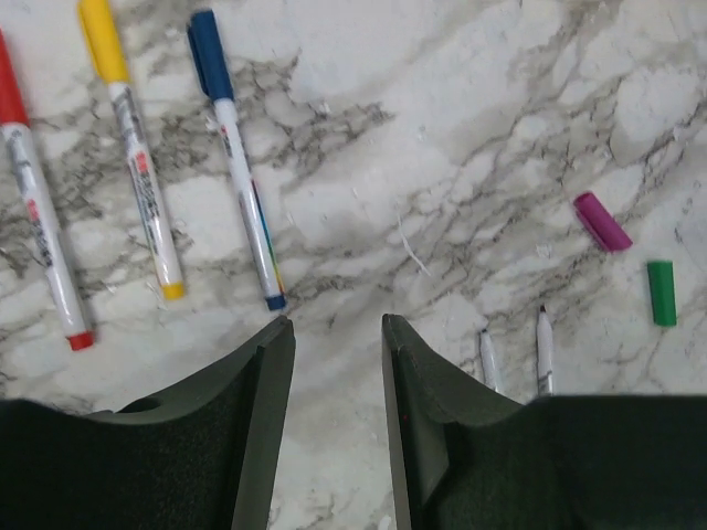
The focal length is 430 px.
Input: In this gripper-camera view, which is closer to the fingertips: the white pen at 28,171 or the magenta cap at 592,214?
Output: white pen
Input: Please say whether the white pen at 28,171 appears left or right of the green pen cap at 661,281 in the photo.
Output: left
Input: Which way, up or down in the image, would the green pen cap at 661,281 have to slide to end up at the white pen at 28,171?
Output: up
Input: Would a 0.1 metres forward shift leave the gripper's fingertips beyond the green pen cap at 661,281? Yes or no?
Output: yes
